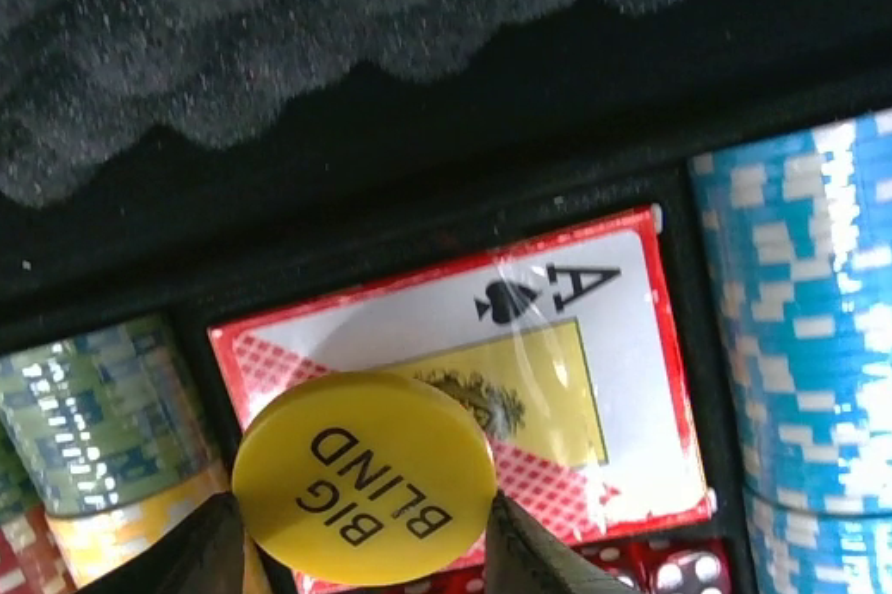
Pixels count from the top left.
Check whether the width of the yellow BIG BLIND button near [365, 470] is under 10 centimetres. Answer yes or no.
Yes
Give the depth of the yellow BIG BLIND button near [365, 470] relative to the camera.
I'd say 0.140 metres.
